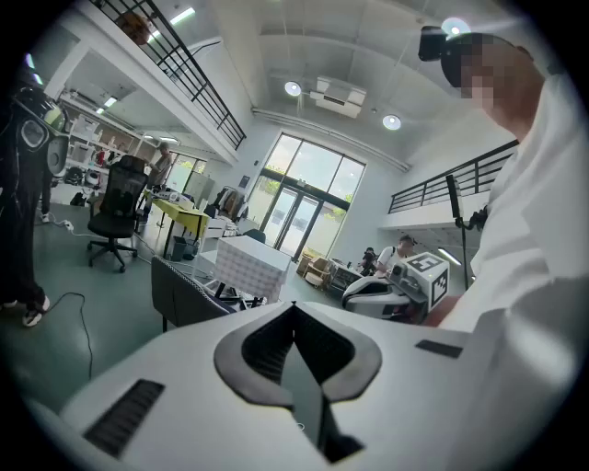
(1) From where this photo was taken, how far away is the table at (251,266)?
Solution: 117.7 cm
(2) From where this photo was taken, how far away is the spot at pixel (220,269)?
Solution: 117.1 cm
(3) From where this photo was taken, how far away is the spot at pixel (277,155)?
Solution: 462.3 cm
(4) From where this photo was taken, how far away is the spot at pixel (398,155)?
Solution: 382.0 cm
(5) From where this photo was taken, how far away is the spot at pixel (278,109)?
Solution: 408.7 cm
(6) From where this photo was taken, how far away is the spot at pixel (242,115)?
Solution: 391.7 cm
